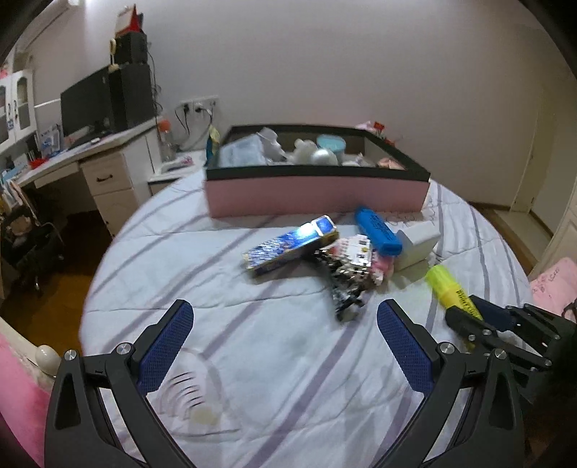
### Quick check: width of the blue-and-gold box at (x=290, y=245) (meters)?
0.023 m wide.

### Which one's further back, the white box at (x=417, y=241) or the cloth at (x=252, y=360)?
The white box is the farther one.

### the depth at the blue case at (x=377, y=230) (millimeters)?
183 mm or so.

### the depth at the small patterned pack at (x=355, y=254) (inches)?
Somewhere near 6.7 in.

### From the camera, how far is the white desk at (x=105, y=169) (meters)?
0.750 m from the camera.

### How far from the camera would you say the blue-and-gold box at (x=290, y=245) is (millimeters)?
I'd estimate 177 mm.

